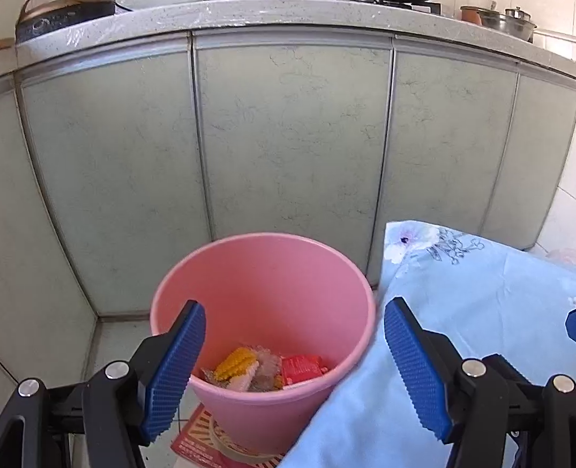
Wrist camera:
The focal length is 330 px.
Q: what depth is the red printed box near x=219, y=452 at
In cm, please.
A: 38.2 cm.
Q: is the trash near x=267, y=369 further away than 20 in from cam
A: No.
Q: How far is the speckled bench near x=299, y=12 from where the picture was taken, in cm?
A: 48.7 cm.
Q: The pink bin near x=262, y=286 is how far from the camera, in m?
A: 0.433 m.
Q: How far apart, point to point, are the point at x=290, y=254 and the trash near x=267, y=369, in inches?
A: 6.1 in.
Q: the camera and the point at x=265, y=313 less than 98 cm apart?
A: Yes.
